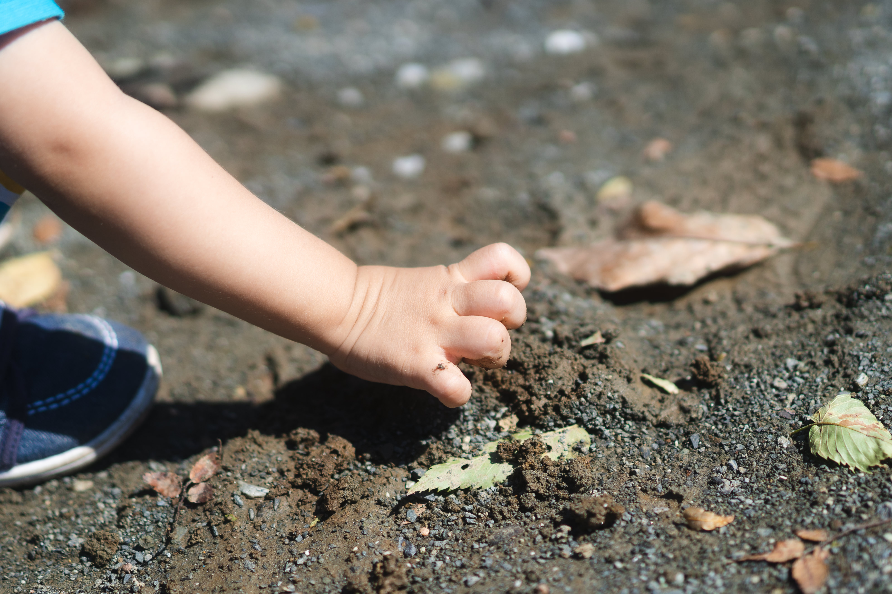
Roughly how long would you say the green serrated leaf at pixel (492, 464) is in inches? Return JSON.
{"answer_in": 2.3}
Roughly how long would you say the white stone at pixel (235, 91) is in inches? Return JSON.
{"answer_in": 2.3}
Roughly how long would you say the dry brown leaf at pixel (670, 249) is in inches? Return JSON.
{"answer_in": 4.2}
